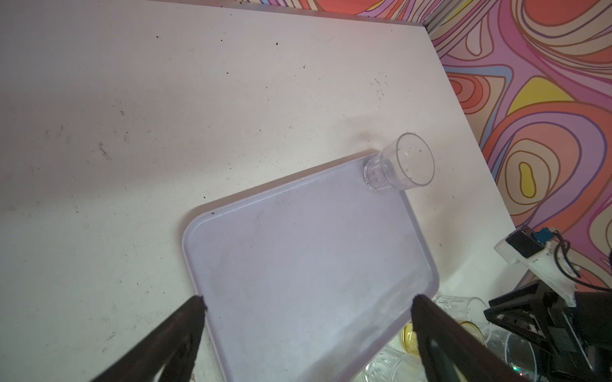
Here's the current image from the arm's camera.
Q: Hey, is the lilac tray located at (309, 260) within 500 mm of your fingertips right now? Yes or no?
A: Yes
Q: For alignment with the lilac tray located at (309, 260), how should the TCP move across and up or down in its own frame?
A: Right by 5 mm / down by 144 mm
